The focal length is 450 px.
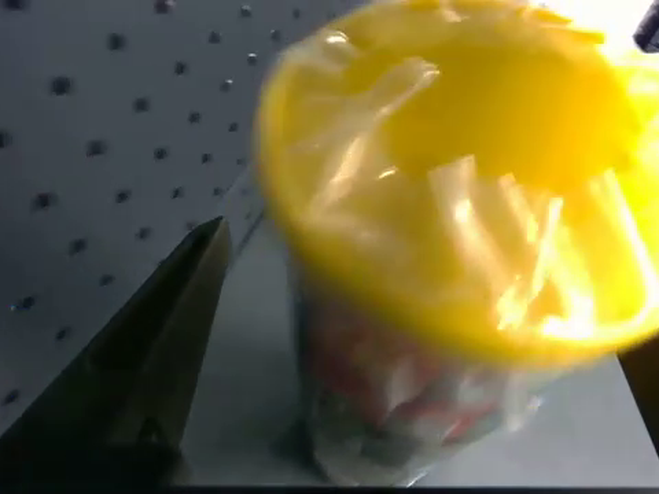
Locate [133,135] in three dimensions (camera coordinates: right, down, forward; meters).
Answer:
(-0.080, -0.046, 0.192)

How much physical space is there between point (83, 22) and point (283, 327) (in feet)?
0.587

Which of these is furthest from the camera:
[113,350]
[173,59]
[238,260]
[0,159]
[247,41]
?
[238,260]

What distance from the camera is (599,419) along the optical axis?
238mm

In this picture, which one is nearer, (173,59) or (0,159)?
(0,159)

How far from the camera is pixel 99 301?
0.665 ft

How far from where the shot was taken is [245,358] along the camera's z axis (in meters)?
0.264

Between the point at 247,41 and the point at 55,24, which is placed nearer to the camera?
the point at 55,24

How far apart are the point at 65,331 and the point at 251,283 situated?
4.67 inches

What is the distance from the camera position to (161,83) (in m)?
0.198

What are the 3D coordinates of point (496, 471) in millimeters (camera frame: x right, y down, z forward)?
(87, 118, 226)

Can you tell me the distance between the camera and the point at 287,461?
233 millimetres

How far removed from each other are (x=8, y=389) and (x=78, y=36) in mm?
127

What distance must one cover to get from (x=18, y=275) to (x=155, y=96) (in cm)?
8.7

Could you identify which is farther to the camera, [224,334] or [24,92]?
[224,334]

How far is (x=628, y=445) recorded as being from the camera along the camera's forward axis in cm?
22.9

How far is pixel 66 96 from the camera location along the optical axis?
0.158m

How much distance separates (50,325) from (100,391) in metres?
0.128

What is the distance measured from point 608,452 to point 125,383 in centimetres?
25.4

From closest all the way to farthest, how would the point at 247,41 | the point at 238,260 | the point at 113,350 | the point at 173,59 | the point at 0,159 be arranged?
the point at 113,350 < the point at 0,159 < the point at 173,59 < the point at 247,41 < the point at 238,260

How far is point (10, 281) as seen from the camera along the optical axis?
16.0 cm

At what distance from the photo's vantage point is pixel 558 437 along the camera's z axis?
0.767 feet

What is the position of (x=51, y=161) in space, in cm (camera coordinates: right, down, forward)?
(-9.3, -2.9, 16.0)
